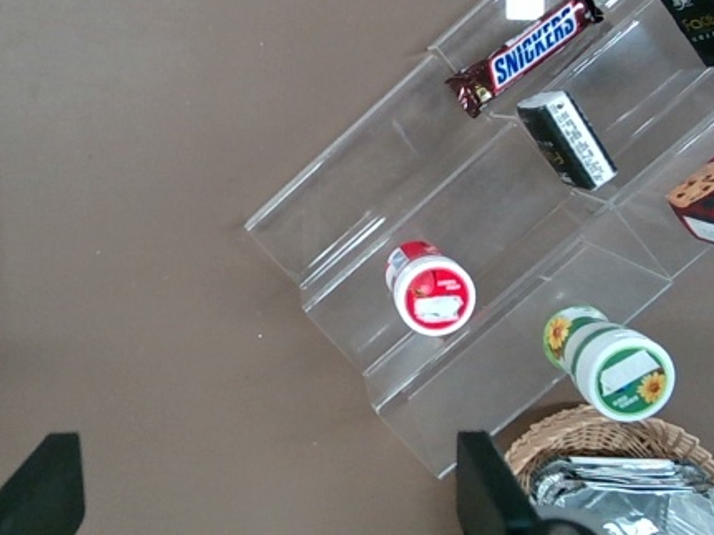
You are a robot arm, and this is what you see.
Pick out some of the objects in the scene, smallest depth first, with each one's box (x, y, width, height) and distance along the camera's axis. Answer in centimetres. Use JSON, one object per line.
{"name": "white red-labeled container", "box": [543, 306, 133, 116], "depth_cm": 38.2}
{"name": "white red-labeled container", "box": [386, 242, 91, 94], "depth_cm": 41.1}
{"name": "small black box", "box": [517, 91, 99, 99], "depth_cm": 43.4}

